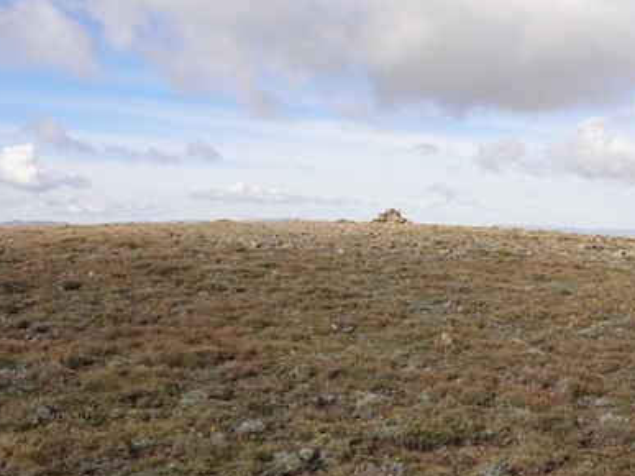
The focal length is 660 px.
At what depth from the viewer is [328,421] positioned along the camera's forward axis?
52.5 feet

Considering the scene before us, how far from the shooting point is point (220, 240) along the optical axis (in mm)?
44154

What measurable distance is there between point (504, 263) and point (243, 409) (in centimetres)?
2551

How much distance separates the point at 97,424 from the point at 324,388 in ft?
18.5

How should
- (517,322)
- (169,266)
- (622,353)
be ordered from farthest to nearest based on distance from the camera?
(169,266)
(517,322)
(622,353)

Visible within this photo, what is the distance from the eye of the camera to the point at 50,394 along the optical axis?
1753 cm

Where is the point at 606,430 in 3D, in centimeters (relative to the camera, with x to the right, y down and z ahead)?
(691, 463, 1510)

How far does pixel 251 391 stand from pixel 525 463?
24.6 feet

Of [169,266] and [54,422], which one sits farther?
[169,266]

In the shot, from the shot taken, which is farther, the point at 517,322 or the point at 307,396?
the point at 517,322

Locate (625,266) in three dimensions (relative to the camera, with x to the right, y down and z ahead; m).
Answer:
(18.99, 1.77, 38.85)

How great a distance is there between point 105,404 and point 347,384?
6.07 metres

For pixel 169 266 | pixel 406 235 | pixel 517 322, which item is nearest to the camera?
pixel 517 322

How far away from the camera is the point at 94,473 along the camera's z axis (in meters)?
13.6

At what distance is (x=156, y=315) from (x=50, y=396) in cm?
770

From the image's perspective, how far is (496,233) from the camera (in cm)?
5433

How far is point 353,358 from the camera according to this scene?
66.9 feet

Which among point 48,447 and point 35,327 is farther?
point 35,327

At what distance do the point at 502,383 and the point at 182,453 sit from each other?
9.03 meters

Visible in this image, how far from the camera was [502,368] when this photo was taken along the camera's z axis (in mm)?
19840

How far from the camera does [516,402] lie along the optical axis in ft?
55.6

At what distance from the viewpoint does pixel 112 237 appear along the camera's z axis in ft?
148

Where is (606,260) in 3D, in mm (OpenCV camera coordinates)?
(18757, 1446, 41158)
